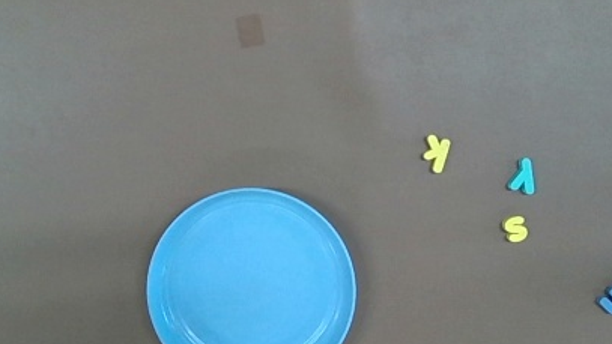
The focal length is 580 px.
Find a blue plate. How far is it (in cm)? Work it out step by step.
Pixel: (251, 286)
Edge pixels: (148, 290), (355, 290)
Apparent size = 355 - 148 = 207 px
True size ≈ 19.7 cm
Depth = focal length * true size / apparent size = 580 * 19.7 / 207 = 55.2 cm
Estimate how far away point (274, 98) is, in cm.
55.9
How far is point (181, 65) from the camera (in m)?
0.56
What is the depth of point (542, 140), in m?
0.56
